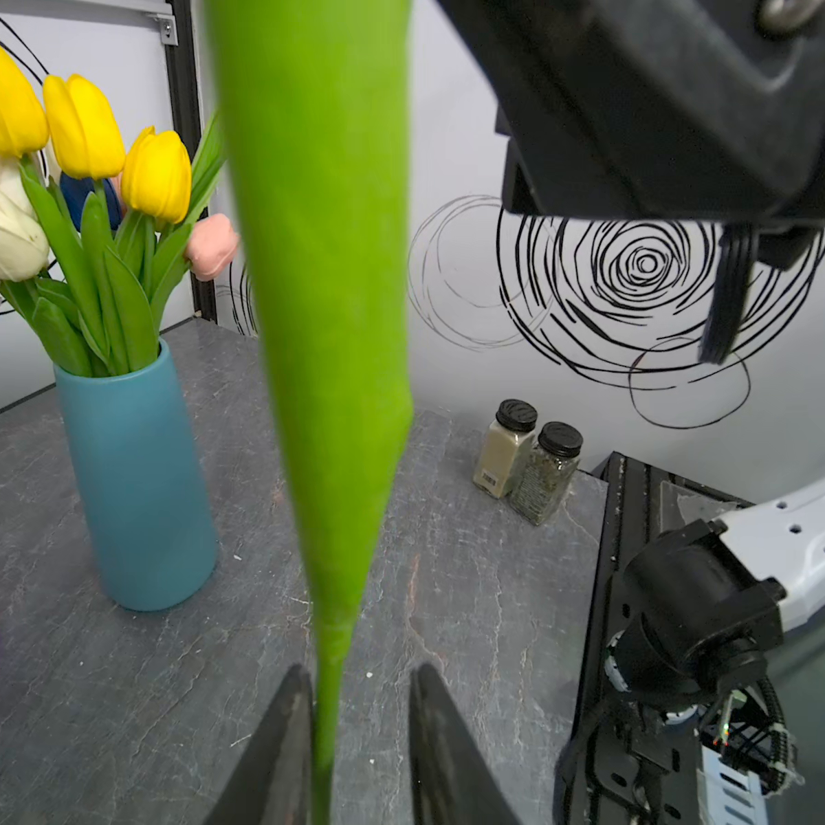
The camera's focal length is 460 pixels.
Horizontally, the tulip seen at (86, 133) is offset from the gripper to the left.
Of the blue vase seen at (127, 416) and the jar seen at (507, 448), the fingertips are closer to the blue vase.
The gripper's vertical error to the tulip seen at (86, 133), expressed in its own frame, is ten centimetres up.
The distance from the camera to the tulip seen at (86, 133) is twenty-three centimetres.
